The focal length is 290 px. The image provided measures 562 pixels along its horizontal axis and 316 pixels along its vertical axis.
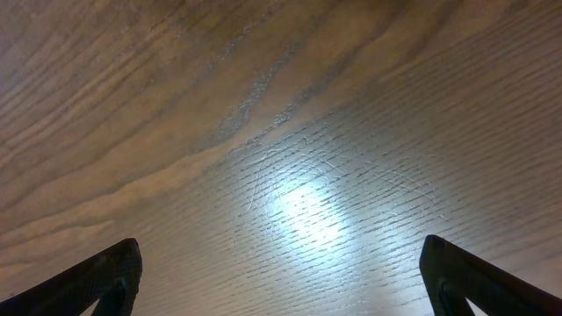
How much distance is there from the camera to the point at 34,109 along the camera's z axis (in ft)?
0.627

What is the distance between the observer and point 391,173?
177 millimetres

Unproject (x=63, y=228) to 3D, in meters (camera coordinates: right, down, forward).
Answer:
(-0.176, 0.059, 0.231)

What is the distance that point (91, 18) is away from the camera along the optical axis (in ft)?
0.537

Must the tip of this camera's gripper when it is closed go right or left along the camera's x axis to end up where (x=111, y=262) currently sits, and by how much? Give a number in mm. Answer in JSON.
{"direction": "left", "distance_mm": 47}

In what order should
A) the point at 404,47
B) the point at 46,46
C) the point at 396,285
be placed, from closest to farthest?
the point at 404,47
the point at 46,46
the point at 396,285

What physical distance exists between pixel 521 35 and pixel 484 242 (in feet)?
0.418

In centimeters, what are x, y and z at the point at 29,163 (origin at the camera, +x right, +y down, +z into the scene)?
(-18.5, 0.5, 21.0)

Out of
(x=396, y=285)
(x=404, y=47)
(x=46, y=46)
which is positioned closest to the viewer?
(x=404, y=47)

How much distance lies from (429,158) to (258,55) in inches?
4.63

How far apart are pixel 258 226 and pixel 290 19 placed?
136 millimetres

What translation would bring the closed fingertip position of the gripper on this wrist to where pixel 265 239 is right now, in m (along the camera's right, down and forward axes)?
(-0.009, 0.026, 0.114)

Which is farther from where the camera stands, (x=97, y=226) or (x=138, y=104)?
(x=97, y=226)

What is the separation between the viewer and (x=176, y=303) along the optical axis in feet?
0.818

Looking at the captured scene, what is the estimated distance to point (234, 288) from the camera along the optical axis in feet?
0.764

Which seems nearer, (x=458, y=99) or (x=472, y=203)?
(x=458, y=99)

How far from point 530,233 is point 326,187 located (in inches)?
5.24

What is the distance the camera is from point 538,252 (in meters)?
0.184

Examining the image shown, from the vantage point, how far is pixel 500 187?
0.171m

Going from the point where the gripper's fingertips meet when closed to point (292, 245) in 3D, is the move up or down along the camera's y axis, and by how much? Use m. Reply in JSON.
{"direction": "down", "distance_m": 0.030}

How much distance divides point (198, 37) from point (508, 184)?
20.3cm

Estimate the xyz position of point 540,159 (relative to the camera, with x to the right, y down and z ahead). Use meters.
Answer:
(0.150, 0.001, 0.162)

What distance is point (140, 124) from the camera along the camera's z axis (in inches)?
7.31

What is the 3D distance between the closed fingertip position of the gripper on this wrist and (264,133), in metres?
0.097

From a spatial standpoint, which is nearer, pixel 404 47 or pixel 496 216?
pixel 404 47

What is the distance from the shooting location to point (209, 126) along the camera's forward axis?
0.180 meters

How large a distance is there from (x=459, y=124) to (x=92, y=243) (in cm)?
28.2
